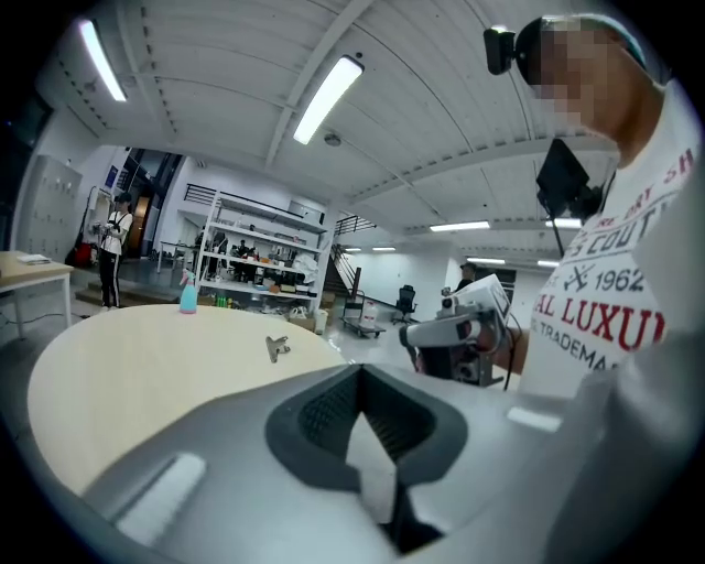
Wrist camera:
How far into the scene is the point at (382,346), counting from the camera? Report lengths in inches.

120.2 in

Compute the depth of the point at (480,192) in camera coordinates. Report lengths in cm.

223.2 cm

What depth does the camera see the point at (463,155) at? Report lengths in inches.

63.6 in

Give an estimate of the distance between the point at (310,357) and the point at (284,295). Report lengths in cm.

230.2 cm

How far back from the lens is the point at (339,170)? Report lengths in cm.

267.6 cm

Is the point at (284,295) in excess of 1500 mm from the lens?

yes

